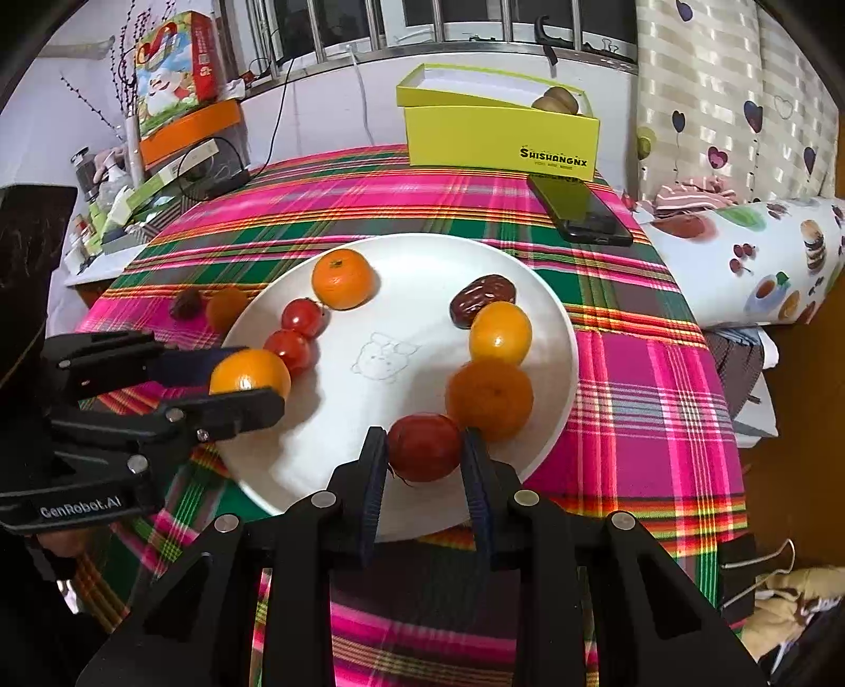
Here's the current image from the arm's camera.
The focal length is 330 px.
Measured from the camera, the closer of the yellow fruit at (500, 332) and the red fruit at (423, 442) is the red fruit.
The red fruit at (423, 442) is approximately 1.0 in in width.
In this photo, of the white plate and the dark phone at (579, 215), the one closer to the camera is the white plate.
